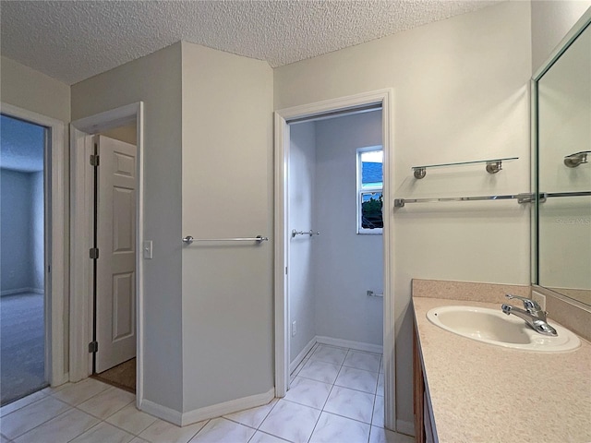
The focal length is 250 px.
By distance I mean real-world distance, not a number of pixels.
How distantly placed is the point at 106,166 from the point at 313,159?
1.93 meters

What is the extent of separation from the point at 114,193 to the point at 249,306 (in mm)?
1646

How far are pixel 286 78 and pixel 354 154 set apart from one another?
1.11 m

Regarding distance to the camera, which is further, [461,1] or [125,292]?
[125,292]

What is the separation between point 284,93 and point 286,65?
0.21 metres

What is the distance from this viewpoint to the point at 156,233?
1.66 metres

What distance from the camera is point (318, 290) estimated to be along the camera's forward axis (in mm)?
2771

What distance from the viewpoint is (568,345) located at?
0.83 meters

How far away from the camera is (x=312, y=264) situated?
2678 millimetres

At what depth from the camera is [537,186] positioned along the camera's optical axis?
1255 mm

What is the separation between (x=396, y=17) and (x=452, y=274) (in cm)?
149

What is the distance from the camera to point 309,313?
2.61m

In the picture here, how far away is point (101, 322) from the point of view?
2143 millimetres

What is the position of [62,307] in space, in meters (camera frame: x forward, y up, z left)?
(2.01, -0.69, 1.86)

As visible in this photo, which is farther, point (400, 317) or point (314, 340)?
point (314, 340)

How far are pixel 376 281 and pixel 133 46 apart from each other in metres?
2.73

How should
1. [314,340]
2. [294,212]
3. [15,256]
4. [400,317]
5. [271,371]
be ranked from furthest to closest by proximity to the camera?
[15,256]
[314,340]
[294,212]
[271,371]
[400,317]

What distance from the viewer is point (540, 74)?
1219 millimetres

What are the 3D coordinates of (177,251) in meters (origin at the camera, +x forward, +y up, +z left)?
(1.59, -0.19, 0.74)

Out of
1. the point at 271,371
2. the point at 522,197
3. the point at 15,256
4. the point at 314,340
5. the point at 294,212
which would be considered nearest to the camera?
the point at 522,197

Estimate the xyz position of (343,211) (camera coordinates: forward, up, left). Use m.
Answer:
(2.68, 0.10, -0.51)

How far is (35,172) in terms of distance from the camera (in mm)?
5043

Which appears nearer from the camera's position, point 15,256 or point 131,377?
point 131,377
